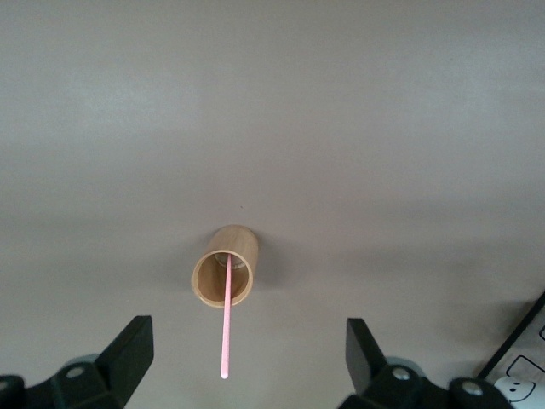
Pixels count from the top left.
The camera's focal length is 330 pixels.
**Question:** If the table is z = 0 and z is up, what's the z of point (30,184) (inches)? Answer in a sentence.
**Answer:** Measured up from the table, point (30,184) is at 0.0 in.

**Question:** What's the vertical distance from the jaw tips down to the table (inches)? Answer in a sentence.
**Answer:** The tool tip's height over the table is 14.7 in.

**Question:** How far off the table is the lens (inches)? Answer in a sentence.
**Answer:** The lens's height over the table is 20.6 in.

